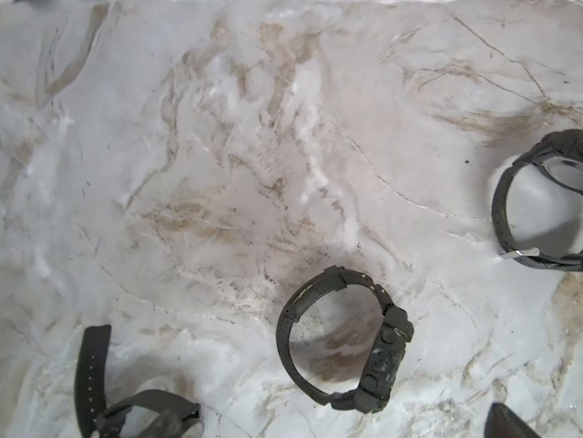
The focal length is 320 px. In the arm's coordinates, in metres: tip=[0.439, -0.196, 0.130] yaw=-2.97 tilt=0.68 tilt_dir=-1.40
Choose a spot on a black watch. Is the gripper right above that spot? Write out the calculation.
Black watch: pixel (344, 341)
Where the gripper would land: (326, 365)
Offset right in the picture ≈ 0.011 m
Offset up in the picture ≈ 0.013 m
Picture right, in the arm's axes = (cos(yaw), sin(yaw)) = (cos(-2.97), sin(-2.97)) = (-0.985, -0.171)
Picture up, in the arm's axes = (-sin(yaw), cos(yaw)) = (0.171, -0.985)
Move = offset right × picture right + offset up × picture up = 0.011 × (-0.985, -0.171) + 0.013 × (0.171, -0.985) = (-0.009, -0.015) m
Target = tip + move = (0.439, -0.196) + (-0.009, -0.015) = (0.430, -0.211) m
Length of the move = √((-0.009)² + (-0.015)²) = 0.017 m
Lined up (within 0.02 m)? 0.017 < 0.02, so yes
